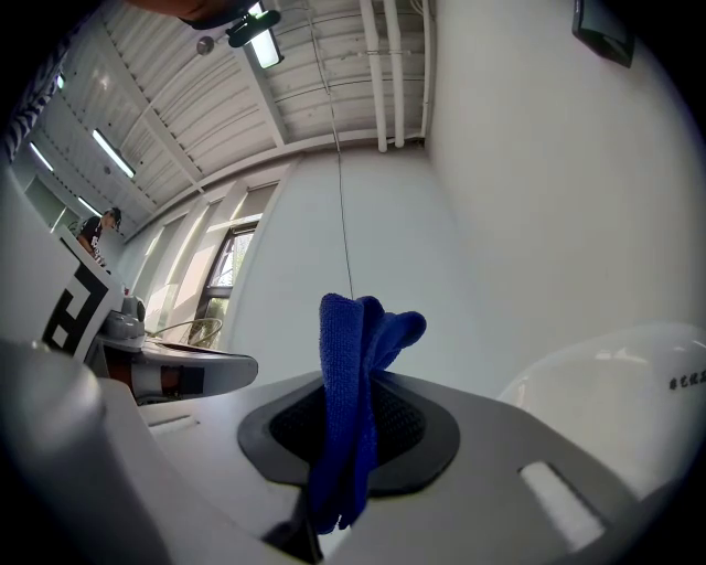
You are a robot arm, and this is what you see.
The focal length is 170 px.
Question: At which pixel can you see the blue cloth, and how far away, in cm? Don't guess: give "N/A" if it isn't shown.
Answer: 351,407, 8 cm

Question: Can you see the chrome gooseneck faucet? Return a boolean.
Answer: False

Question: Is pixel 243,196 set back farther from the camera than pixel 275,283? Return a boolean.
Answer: True

